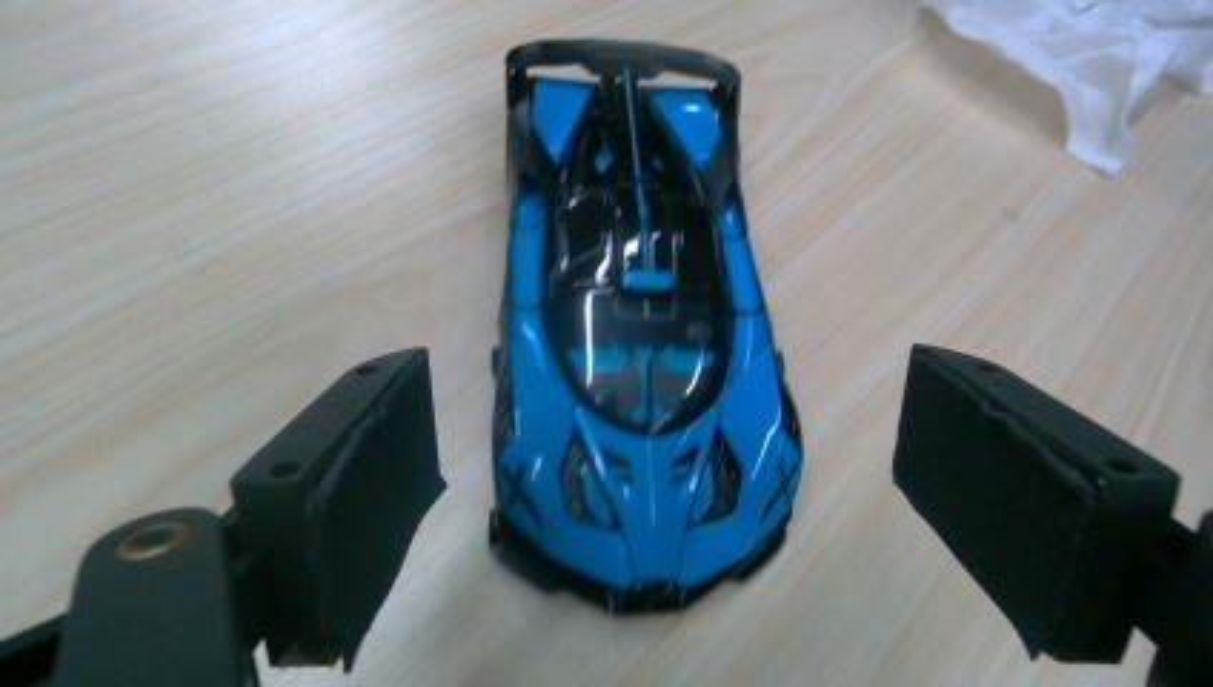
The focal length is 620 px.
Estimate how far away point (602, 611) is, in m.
0.134
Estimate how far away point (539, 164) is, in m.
0.160
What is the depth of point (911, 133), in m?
0.232
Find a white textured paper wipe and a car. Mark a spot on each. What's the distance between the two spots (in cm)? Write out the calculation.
White textured paper wipe: pixel (1097, 47), depth ≈ 23.9 cm
Car: pixel (650, 453), depth ≈ 13.0 cm
Difference in the image plane ≈ 22.7 cm
Depth difference = 23.9 − 13.0 = 10.9 cm
Straight-line distance = √(difference in the image plane² + depth difference²) = √(22.7² + 10.9²) = 25.2 cm
